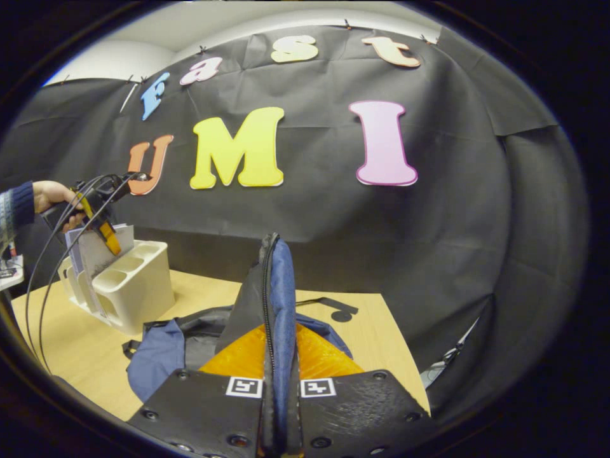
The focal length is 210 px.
distance from camera to the surface at <224, 191>, in cm? -> 62.5 cm
The surface at <158, 200> vs the surface at <220, 374>: is the first one nearer the camera? Yes or no? -> no
please estimate depth for the surface at <329, 206>
Report lengths in cm. -> 56.3 cm
For this image, determine the depth of the surface at <440, 201>. Report lengths in cm. -> 49.9 cm
Distance of the surface at <438, 303> relative to the surface at <220, 374>, in cm? -> 69.6 cm
Say the depth of the surface at <294, 245>. Report lengths in cm. -> 59.9 cm
How far away from the viewer does the surface at <438, 303> sit, in cm? -> 53.6 cm
